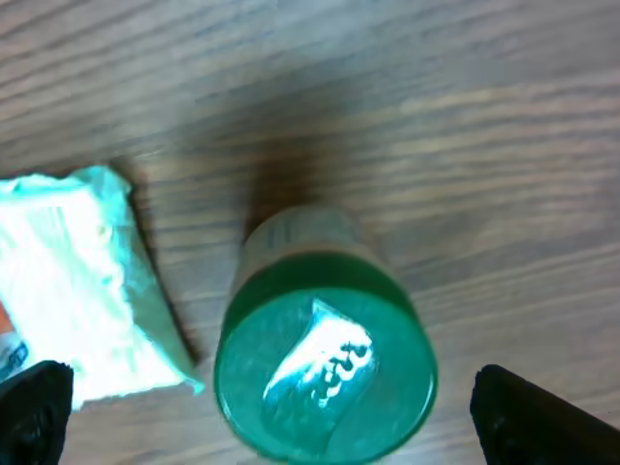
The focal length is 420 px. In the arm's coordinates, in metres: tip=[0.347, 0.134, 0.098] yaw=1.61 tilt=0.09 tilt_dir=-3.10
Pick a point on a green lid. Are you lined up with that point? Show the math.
Green lid: at (327, 373)
Spot straight below the gripper: (274, 338)
Gap right in the picture ≈ 0.015 m
Gap up in the picture ≈ -0.011 m
Picture right, in the arm's axes = (cos(yaw), sin(yaw)) = (cos(1.61), sin(1.61)) = (-0.039, 0.999)
Picture up, in the arm's axes = (-sin(yaw), cos(yaw)) = (-0.999, -0.039)
Move = gap right × picture right + gap up × picture up = 0.015 × (-0.039, 0.999) + (-0.011) × (-0.999, -0.039) = (0.010, 0.015) m
New position = tip + move = (0.347, 0.134) + (0.010, 0.015) = (0.357, 0.149) m
Distance to move = √(0.010² + 0.015²) = 0.018 m
Lined up (within 0.02 m)? 0.018 < 0.02, so yes
